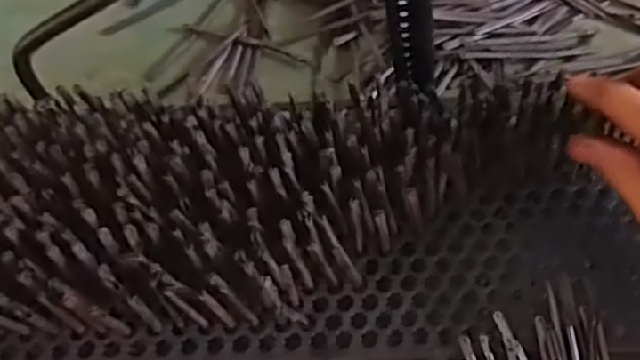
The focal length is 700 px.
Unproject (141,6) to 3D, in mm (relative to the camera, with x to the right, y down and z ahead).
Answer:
(-121, -121, 532)

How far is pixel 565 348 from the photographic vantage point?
28.9cm

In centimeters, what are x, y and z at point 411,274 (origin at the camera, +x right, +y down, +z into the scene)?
(4.4, 4.5, 32.7)

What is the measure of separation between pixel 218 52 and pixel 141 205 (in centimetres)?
19.3

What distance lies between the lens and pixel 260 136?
335 mm

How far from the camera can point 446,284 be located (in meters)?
0.321

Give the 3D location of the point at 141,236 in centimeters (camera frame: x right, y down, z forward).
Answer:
(-7.5, 2.5, 32.5)

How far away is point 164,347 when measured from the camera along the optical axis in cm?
33.1

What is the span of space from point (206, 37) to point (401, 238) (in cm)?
23.8

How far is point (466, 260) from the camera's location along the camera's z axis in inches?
12.79

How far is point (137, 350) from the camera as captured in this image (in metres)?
0.339

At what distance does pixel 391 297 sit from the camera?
0.323m

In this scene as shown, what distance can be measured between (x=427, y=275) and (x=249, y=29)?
0.248m

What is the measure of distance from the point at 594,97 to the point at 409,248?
11.3cm

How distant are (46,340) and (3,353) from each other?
2.0 centimetres

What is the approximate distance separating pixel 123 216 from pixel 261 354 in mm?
85

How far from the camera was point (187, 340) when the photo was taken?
33.3 centimetres

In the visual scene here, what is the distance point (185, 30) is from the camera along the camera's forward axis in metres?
0.509
